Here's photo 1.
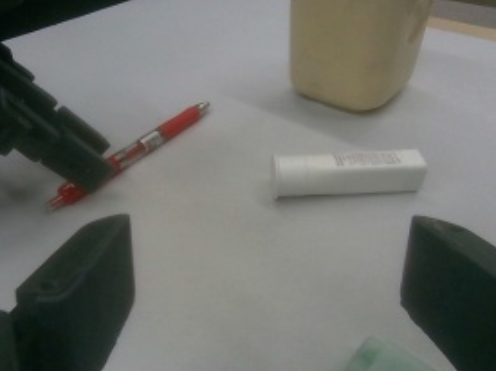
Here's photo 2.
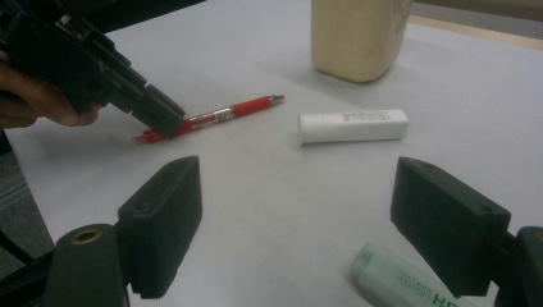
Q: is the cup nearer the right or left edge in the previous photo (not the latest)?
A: Right
